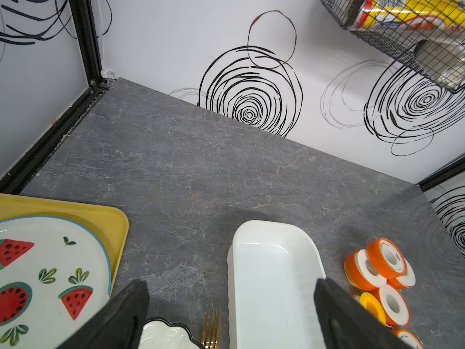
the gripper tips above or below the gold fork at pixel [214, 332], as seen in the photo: above
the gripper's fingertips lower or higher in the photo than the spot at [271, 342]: higher
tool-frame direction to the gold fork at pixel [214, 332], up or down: down
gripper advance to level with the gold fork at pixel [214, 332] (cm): 9.5
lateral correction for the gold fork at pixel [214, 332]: left
